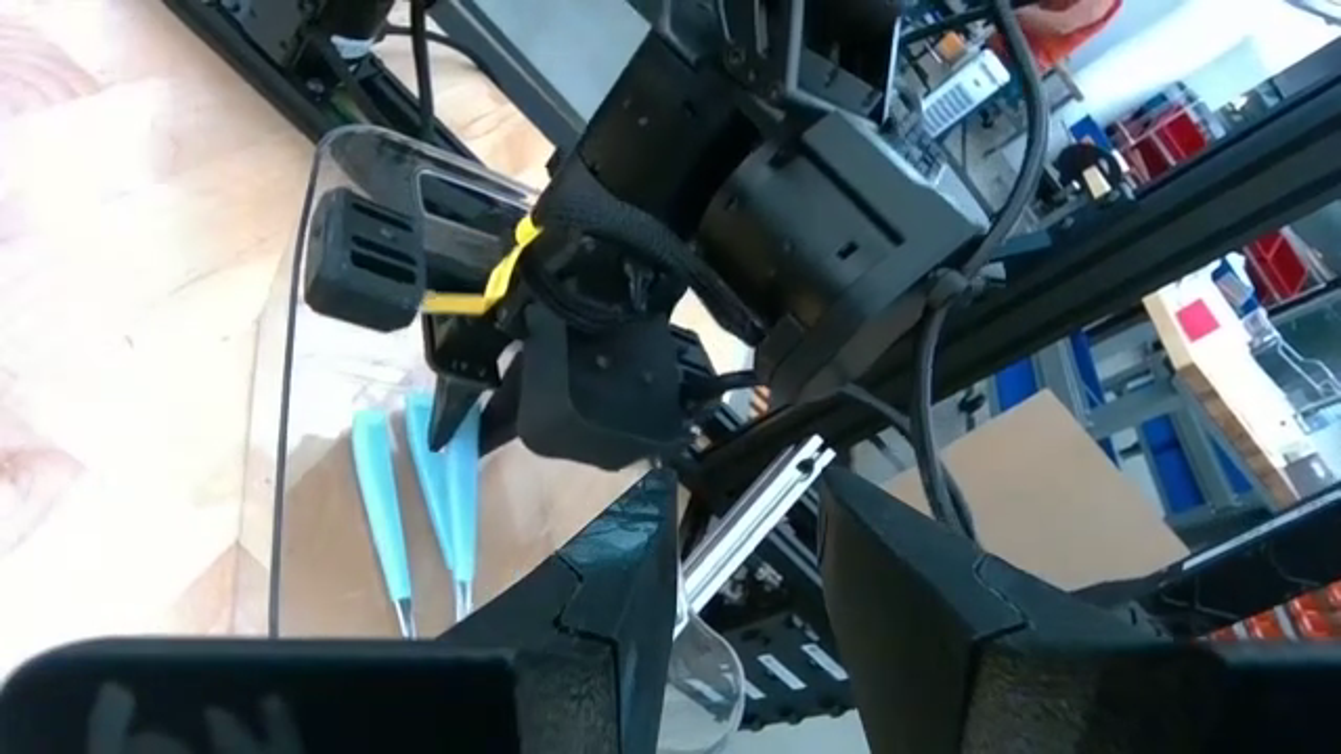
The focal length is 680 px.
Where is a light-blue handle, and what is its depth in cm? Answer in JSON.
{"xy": [369, 432], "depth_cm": 31.8}
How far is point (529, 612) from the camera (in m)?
0.061
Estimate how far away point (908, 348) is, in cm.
36.2
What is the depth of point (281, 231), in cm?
34.8
